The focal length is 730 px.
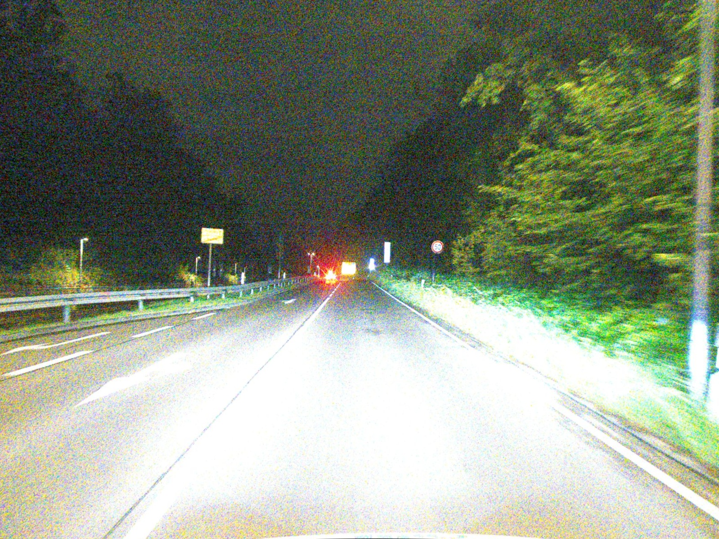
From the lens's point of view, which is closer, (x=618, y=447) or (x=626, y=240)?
(x=618, y=447)

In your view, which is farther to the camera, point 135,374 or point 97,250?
point 97,250

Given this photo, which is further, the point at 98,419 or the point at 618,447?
the point at 98,419

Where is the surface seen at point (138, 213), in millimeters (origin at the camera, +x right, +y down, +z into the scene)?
(-19962, -4858, 65901)

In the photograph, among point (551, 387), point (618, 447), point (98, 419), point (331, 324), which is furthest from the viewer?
point (331, 324)

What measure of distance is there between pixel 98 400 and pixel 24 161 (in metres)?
58.1

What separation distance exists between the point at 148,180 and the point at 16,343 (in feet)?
172

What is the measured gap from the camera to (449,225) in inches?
1525

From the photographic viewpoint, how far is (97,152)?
7932 cm

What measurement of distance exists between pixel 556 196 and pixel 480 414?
8.94m

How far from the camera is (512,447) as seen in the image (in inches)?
250

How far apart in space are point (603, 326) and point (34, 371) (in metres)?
8.96

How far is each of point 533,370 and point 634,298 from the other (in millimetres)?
3005

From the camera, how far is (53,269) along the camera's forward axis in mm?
48348

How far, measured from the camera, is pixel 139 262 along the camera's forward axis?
66038 mm

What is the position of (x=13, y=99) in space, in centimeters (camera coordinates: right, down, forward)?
(-3387, -1590, 7172)

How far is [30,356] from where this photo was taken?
43.2 feet

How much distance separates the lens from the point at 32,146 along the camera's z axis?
6073cm

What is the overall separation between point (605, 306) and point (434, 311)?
1213cm

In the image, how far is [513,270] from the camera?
713 inches

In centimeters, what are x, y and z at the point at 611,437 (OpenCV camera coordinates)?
(233, 148, 669)

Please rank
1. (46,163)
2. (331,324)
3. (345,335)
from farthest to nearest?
1. (46,163)
2. (331,324)
3. (345,335)

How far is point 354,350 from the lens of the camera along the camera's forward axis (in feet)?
45.1
